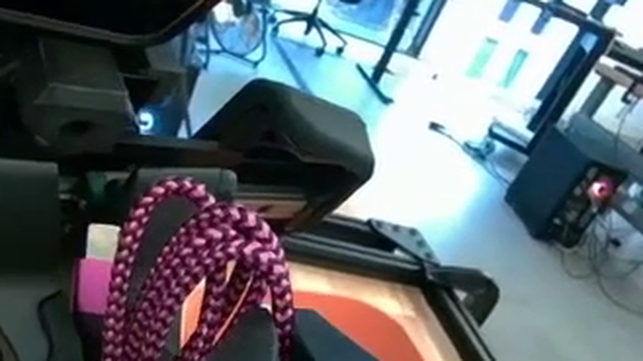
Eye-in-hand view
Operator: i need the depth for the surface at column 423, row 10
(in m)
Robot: 4.699 m
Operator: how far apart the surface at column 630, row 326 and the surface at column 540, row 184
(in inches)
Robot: 32.7 in
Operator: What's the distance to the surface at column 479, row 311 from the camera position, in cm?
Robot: 62.1 cm
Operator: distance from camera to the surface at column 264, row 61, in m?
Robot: 3.976 m
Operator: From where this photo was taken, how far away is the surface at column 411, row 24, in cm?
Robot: 474.5 cm
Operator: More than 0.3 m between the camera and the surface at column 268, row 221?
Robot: No
